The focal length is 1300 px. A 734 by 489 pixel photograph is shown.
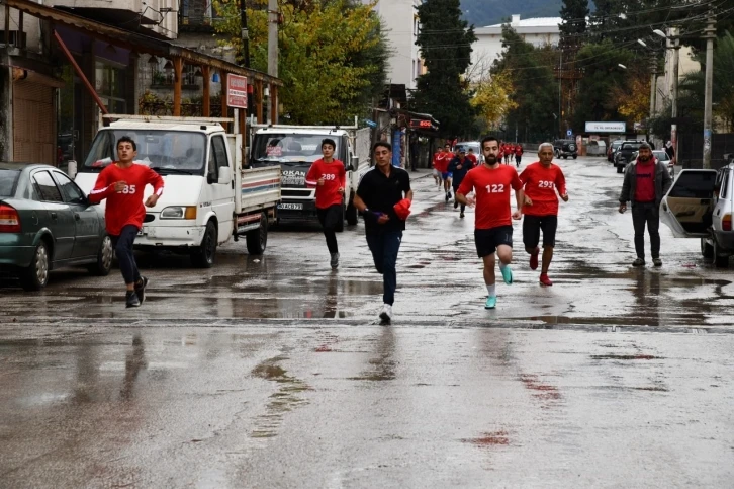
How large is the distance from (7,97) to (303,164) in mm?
6270

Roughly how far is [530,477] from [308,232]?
21.8 m

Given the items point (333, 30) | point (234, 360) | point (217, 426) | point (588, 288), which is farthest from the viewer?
point (333, 30)

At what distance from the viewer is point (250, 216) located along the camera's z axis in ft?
69.4

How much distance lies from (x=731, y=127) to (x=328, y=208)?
2077 inches

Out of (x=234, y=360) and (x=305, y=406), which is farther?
(x=234, y=360)

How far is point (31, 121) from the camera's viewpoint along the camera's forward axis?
28516mm

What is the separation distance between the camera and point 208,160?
62.4ft

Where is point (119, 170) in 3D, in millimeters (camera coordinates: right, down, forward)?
(-2563, -765, 13516)

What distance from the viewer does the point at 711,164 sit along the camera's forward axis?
5988cm

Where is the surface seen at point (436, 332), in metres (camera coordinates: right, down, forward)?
(0.62, 0.78, 11.63)

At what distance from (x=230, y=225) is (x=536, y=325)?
28.6ft

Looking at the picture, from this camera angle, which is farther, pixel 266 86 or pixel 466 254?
pixel 266 86

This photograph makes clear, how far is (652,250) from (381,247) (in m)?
7.65

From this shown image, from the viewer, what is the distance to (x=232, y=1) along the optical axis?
49.0 metres

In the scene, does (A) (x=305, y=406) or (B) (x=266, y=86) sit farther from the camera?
(B) (x=266, y=86)

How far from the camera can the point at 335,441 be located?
6965 mm

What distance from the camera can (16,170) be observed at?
51.0 feet

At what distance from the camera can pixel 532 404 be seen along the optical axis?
808 centimetres

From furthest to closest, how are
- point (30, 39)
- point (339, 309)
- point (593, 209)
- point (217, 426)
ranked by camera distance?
point (593, 209) → point (30, 39) → point (339, 309) → point (217, 426)

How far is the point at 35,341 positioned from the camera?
10.9 m

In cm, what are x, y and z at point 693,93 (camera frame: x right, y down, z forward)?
(1821, -841, 7281)

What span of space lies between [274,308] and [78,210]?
13.5 feet
